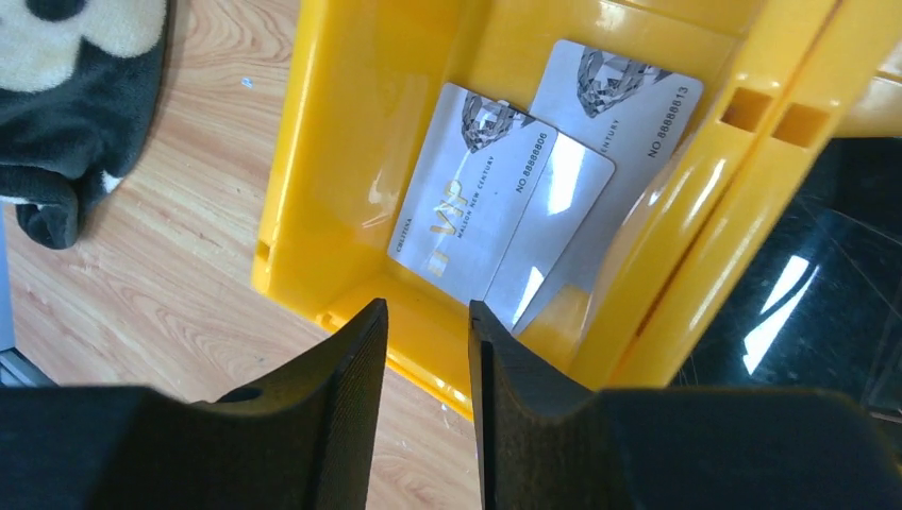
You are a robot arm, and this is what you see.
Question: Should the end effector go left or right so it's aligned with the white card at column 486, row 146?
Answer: Confirmed: right.

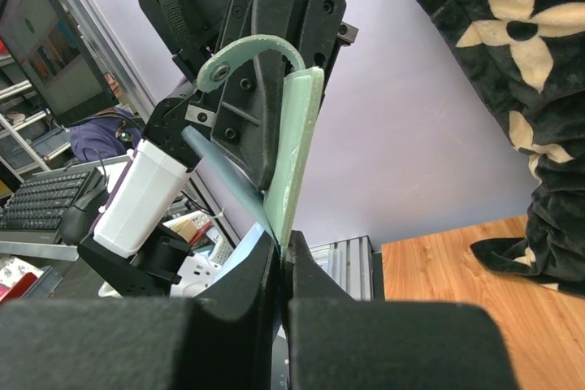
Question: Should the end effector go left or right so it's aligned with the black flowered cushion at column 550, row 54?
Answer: Confirmed: right.

